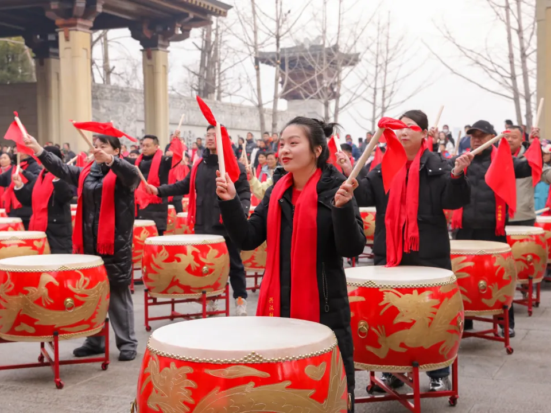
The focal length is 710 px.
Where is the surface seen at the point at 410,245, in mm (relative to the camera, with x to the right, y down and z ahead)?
(706, 205, 3698)

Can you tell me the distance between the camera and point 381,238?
12.8ft

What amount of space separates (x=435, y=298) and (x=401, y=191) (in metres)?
0.80

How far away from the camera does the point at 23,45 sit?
26742 millimetres

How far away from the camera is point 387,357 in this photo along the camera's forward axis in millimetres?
3123

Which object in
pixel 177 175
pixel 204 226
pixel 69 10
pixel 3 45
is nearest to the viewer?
pixel 204 226

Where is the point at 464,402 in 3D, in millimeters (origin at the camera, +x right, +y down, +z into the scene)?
(974, 1013, 3647)

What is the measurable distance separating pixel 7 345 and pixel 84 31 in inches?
513

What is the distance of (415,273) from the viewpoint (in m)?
3.32

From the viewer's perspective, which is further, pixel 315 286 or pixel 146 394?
pixel 315 286

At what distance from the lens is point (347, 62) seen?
67.7 ft

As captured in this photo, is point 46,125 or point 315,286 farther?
point 46,125

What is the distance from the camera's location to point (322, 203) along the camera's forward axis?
8.55 ft

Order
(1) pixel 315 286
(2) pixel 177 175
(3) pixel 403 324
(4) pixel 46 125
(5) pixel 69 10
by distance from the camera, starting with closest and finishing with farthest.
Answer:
(1) pixel 315 286 < (3) pixel 403 324 < (2) pixel 177 175 < (5) pixel 69 10 < (4) pixel 46 125

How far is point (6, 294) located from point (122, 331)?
2.93ft

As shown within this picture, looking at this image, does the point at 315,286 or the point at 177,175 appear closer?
the point at 315,286

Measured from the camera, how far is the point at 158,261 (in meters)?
5.30

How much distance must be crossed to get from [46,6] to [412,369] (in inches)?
615

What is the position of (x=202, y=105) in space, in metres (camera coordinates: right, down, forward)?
(-0.27, -0.38, 2.63)

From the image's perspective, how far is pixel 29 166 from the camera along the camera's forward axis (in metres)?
7.37

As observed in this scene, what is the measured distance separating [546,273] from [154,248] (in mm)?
4887

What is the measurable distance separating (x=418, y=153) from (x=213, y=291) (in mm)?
2234

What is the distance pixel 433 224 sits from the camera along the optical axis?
376cm
